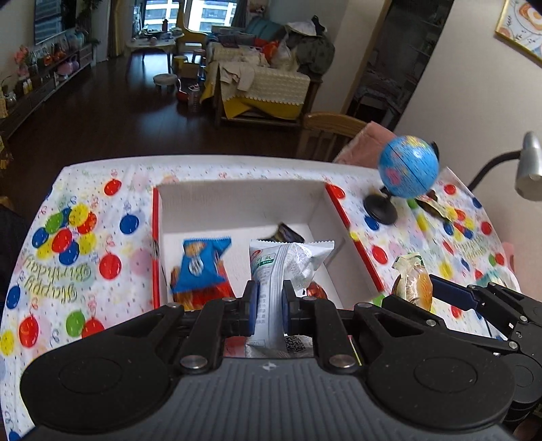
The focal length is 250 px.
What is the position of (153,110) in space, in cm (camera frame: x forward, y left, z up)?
(211.6, 112.5, 113.4)

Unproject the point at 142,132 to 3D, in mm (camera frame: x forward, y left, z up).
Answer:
(1848, 1060, 785)

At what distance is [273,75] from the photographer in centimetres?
169.6

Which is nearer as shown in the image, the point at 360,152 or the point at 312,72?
the point at 360,152

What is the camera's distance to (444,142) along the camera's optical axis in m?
0.912

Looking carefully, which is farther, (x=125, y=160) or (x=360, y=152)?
(x=360, y=152)

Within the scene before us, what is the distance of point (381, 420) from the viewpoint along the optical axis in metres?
0.037

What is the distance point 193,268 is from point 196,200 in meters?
0.139

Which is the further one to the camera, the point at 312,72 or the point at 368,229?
the point at 312,72

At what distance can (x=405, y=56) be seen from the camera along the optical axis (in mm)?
2915

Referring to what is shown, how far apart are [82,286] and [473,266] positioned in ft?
2.990

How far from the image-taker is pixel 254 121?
2.033 m

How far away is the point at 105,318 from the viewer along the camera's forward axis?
29.7 cm

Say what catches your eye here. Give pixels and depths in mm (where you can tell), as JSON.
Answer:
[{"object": "copper-red sweet", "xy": [315, 290]}, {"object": "balloon-print cloth", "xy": [68, 237], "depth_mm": 354}, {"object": "blue globe", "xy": [408, 171], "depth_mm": 446}, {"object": "wrapper", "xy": [437, 207], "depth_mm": 631}, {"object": "dark wrapped sweet", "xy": [288, 234], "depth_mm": 443}, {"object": "red box", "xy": [367, 263], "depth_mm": 339}]

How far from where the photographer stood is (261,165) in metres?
0.600

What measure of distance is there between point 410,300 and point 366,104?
3637 millimetres

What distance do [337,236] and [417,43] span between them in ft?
13.066

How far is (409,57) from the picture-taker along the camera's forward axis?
279.4cm
